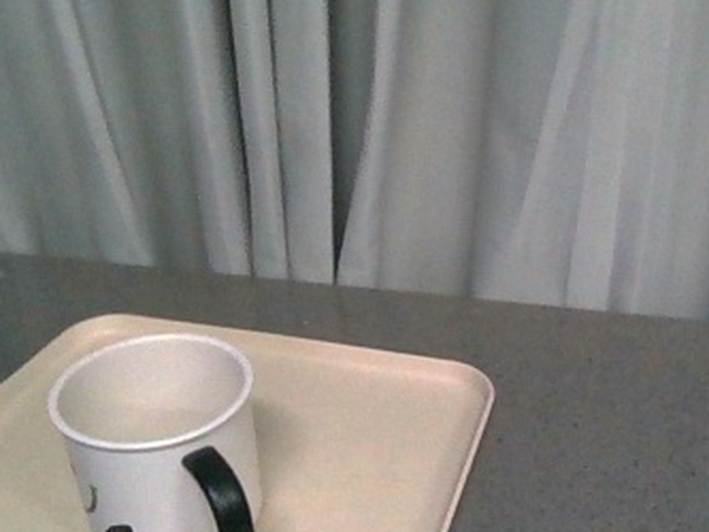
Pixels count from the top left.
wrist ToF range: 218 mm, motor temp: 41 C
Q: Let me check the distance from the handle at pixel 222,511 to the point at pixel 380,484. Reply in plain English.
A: Approximately 5.0in.
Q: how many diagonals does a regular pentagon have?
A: A regular pentagon has five diagonals.
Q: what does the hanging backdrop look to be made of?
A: Fabric
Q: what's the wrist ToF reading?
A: 218 mm
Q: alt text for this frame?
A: A white mug with a black handle sits on a beige tray in front of a grey curtain.
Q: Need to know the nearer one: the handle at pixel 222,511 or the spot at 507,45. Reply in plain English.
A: Pretty sure it's the handle at pixel 222,511.
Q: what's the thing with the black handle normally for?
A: Drinking hot drinks
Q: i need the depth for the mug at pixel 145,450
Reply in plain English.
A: About 14.8in.
